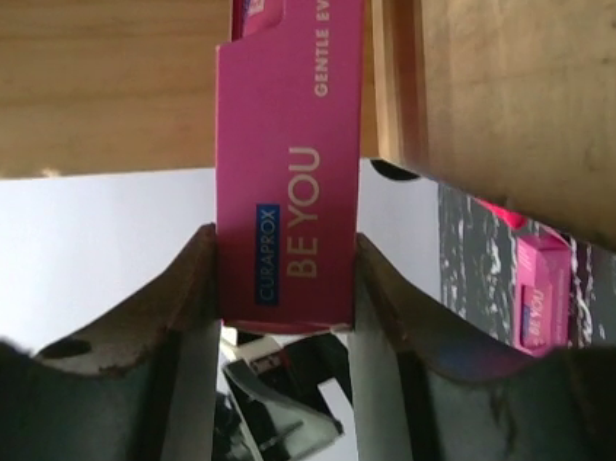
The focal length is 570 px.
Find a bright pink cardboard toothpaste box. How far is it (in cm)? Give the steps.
Location: (290, 69)
Edge pixels: (217, 68), (360, 71)
Apparent size = √((360 - 217)² + (71 - 68)²) = 143 px
Physical size ≈ 3.0 cm
Depth = focal length × physical size / apparent size = 570 × 3.0 / 143 = 12.0 cm
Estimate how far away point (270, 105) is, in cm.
12.1
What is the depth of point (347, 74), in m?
0.118
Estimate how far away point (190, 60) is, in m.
0.174
